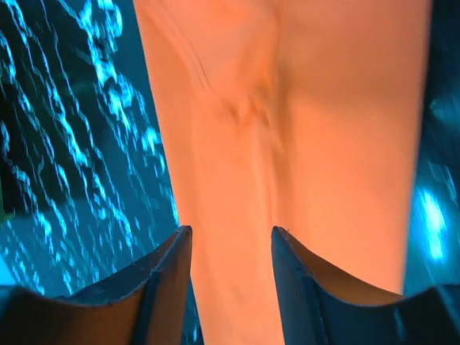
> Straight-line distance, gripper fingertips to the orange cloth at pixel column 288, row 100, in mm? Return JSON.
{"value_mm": 118}
